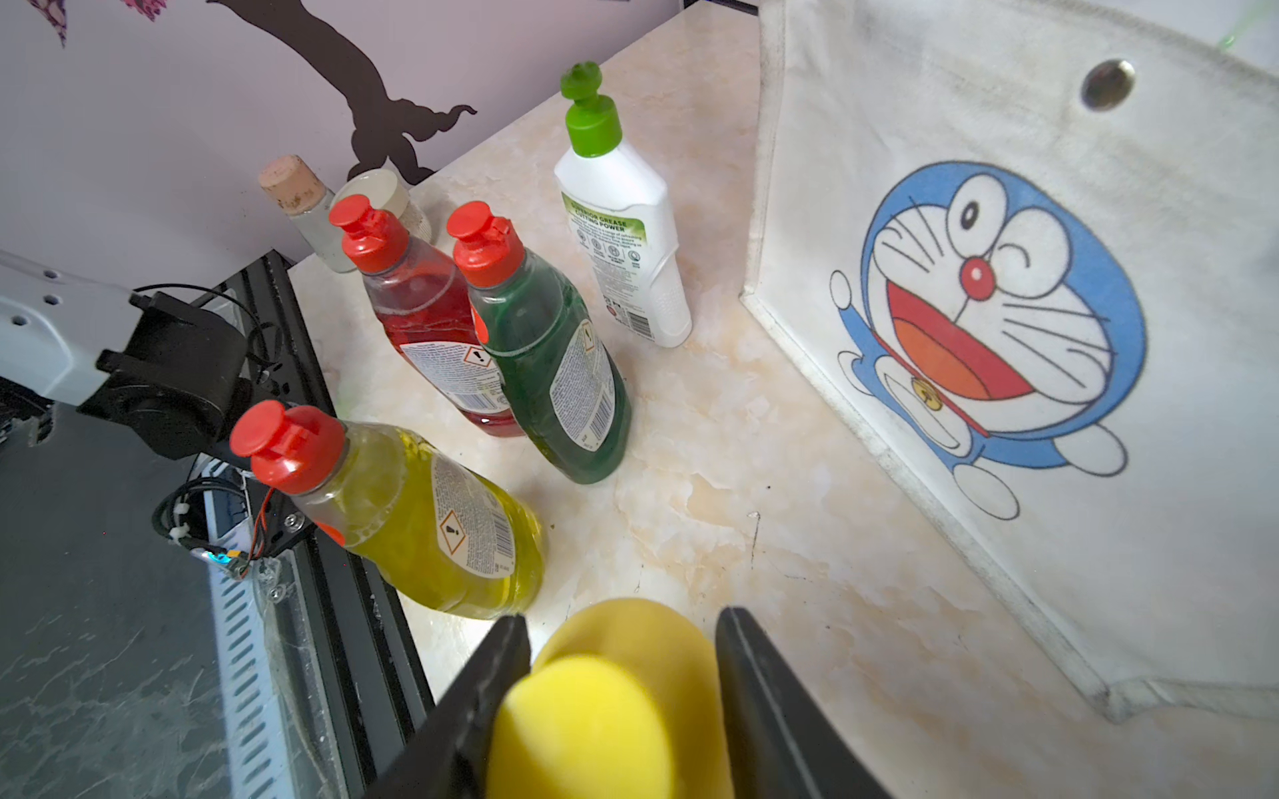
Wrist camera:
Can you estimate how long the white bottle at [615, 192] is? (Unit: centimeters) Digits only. 19.5
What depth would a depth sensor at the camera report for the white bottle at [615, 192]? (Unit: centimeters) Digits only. 27.2
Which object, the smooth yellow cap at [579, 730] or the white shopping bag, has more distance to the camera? white shopping bag
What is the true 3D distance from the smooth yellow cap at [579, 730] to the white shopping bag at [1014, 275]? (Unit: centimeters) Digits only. 19.9
